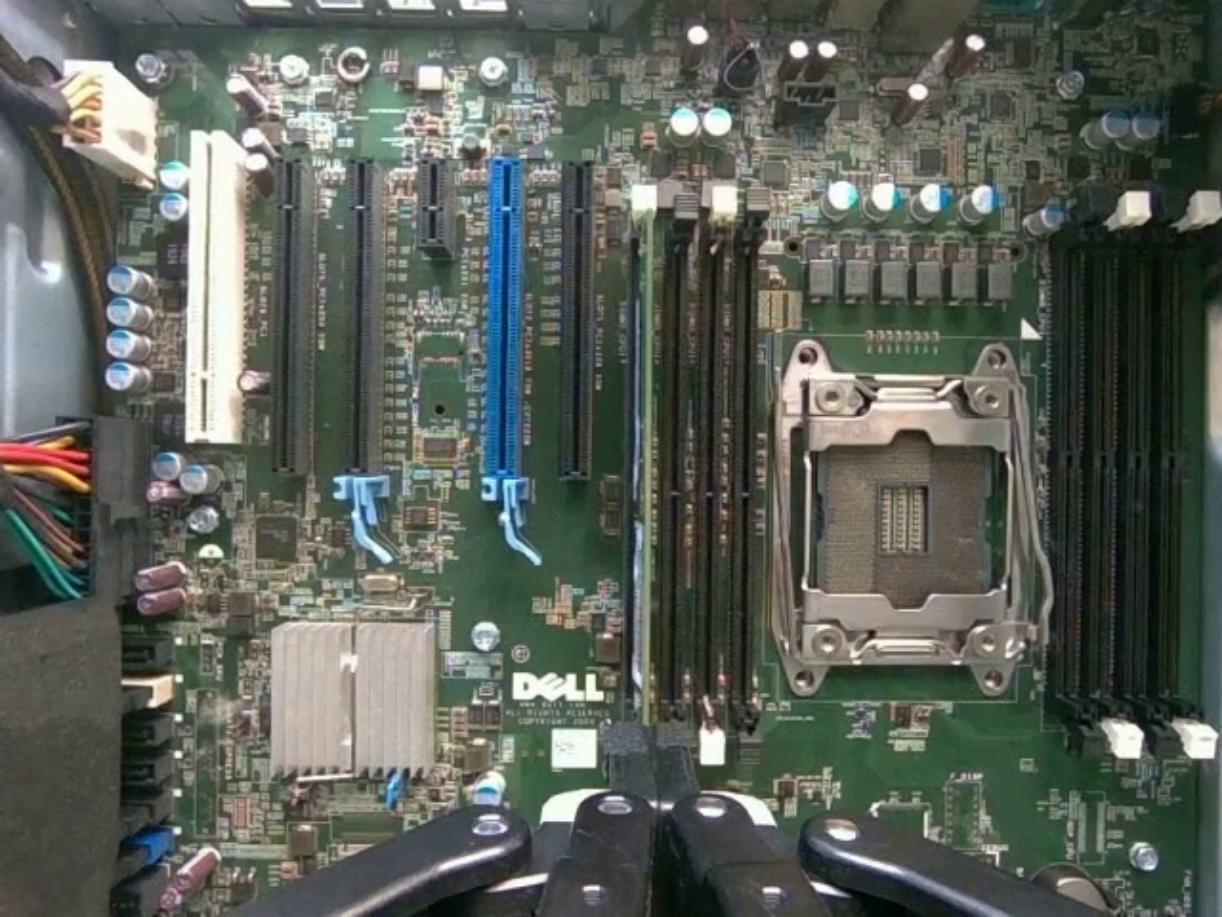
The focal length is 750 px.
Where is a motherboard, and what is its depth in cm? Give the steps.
Position in the image: (715, 381)
Edge pixels: (149, 456), (1199, 458)
Size in the image = √((1199 - 149)² + (458 - 456)²) = 1050 px
Physical size ≈ 31.1 cm
Depth = focal length × physical size / size in the image = 750 × 31.1 / 1050 = 22.2 cm
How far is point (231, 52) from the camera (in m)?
0.22
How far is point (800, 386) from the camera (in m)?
0.22
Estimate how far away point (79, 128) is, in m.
0.19
